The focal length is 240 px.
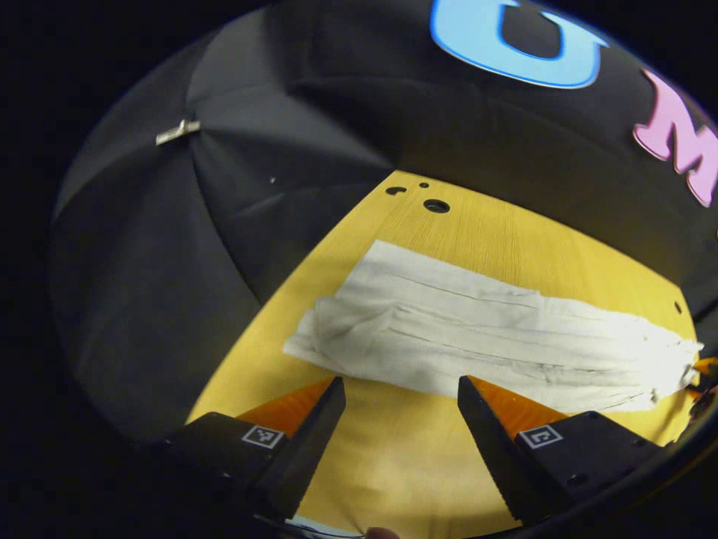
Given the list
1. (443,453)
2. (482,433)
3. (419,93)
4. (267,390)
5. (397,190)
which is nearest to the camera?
(482,433)

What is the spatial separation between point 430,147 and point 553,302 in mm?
451

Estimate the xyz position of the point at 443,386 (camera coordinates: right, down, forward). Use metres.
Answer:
(0.080, 0.135, 0.203)

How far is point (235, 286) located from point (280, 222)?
0.22 metres

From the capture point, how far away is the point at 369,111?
43.1 cm

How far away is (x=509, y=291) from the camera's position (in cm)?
30.2

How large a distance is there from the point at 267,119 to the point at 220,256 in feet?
1.29

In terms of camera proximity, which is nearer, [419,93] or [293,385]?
[293,385]

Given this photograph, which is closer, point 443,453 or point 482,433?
point 482,433

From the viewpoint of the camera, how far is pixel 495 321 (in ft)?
0.87

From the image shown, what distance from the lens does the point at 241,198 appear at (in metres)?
0.56

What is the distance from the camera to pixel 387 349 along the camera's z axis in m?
0.24

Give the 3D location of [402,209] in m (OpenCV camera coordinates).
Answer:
(0.084, -0.139, 0.466)

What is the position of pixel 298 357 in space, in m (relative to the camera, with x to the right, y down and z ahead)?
(-0.068, 0.104, 0.234)

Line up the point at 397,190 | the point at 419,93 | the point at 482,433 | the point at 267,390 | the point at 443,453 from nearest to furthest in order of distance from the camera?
the point at 482,433 < the point at 443,453 < the point at 267,390 < the point at 419,93 < the point at 397,190

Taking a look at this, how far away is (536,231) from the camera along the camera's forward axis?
1.467ft

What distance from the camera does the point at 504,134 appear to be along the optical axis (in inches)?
12.90

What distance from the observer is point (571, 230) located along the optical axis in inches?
18.48

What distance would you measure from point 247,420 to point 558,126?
56.6 centimetres

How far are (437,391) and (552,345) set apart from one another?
182 mm

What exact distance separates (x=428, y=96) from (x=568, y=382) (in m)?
0.58

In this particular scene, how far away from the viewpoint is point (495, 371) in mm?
208

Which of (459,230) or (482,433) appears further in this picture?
(459,230)
